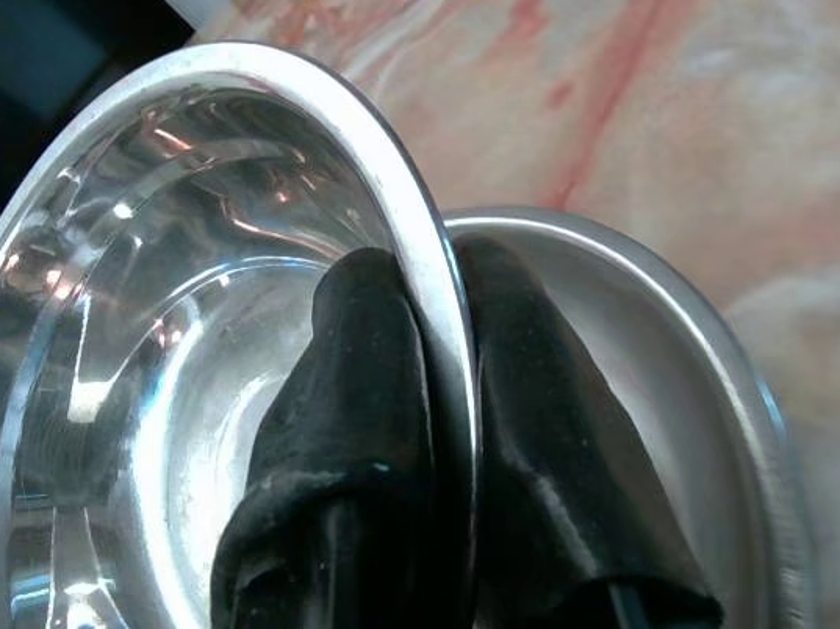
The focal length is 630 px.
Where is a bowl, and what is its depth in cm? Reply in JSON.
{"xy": [707, 418], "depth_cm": 11.4}
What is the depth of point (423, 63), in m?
0.33
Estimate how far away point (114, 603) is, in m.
0.15
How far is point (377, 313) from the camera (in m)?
0.07
